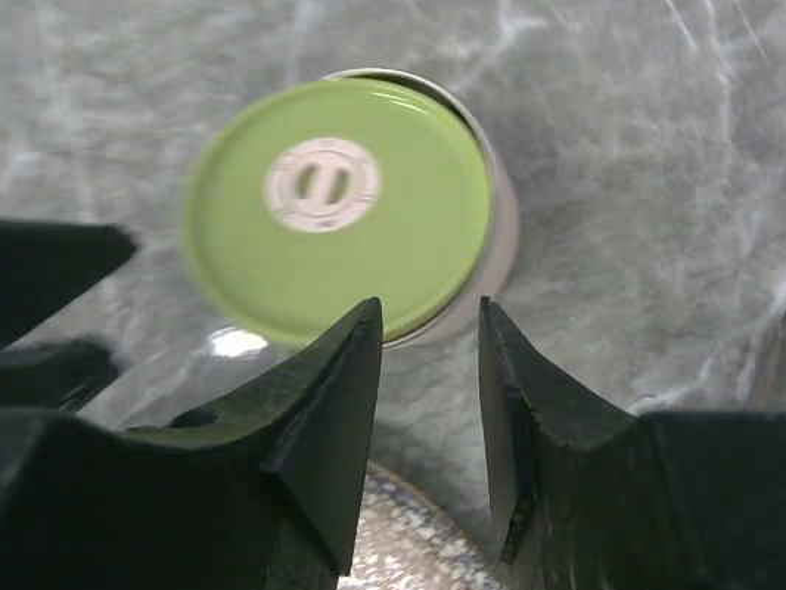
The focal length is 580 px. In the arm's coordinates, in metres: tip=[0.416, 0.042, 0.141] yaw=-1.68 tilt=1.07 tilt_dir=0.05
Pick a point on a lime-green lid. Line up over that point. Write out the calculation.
Lime-green lid: pixel (342, 193)
Going straight down, the gripper lands at: (517, 328)
Error right in the picture ≈ -0.051 m
Error up in the picture ≈ 0.049 m
Picture right, in the arm's axes = (cos(yaw), sin(yaw)) = (cos(-1.68), sin(-1.68)) = (-0.109, -0.994)
Picture up, in the arm's axes = (-sin(yaw), cos(yaw)) = (0.994, -0.109)
Move = error right * picture right + error up * picture up = -0.051 * (-0.109, -0.994) + 0.049 * (0.994, -0.109) = (0.054, 0.045) m
Target = tip + move = (0.416, 0.042) + (0.054, 0.045) = (0.470, 0.087) m
Distance to move = sqrt(0.054^2 + 0.045^2) = 0.070 m
Already lined up (within 0.02 m)? 0.070 >= 0.02, so no
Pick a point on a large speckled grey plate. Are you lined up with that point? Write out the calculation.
Large speckled grey plate: pixel (415, 555)
Going straight down, the gripper lands at: (517, 328)
Error right in the picture ≈ -0.045 m
Error up in the picture ≈ -0.101 m
Picture right, in the arm's axes = (cos(yaw), sin(yaw)) = (cos(-1.68), sin(-1.68)) = (-0.109, -0.994)
Picture up, in the arm's axes = (-sin(yaw), cos(yaw)) = (0.994, -0.109)
Move = error right * picture right + error up * picture up = -0.045 * (-0.109, -0.994) + (-0.101) * (0.994, -0.109) = (-0.095, 0.056) m
Target = tip + move = (0.416, 0.042) + (-0.095, 0.056) = (0.321, 0.098) m
Distance to move = sqrt((-0.095)^2 + 0.056^2) = 0.110 m
Lined up (within 0.02 m)? 0.110 >= 0.02, so no
